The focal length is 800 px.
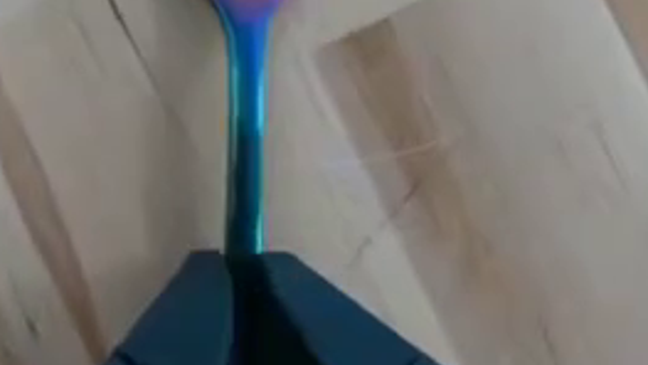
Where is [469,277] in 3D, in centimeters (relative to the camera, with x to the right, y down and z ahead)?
(2.0, 1.3, 11.9)

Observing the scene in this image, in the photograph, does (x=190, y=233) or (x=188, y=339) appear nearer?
(x=188, y=339)

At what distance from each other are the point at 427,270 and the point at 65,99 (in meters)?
0.056

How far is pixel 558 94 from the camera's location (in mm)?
122

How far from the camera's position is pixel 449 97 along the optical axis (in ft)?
0.386

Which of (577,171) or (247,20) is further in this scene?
(577,171)

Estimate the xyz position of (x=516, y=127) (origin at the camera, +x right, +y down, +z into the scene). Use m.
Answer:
(0.026, -0.008, 0.120)

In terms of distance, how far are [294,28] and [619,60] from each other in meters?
0.048

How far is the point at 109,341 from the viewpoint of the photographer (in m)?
0.105

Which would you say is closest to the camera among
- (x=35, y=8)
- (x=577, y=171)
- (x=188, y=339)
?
(x=188, y=339)

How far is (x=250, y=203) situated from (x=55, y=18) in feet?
0.119

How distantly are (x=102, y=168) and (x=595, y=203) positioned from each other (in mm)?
70

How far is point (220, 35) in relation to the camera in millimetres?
109

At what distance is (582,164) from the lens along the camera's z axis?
4.84 inches

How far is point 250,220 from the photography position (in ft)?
0.343

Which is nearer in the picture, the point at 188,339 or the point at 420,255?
the point at 188,339

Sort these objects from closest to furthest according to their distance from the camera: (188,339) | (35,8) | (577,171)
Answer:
(188,339), (35,8), (577,171)

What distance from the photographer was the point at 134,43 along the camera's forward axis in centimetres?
10.6

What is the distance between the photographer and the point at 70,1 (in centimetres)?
10.3

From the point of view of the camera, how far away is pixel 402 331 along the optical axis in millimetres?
116

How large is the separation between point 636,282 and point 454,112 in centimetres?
3.6

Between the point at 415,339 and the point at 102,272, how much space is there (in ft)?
0.146

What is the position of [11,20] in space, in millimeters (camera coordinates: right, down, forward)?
(-42, -22, 101)
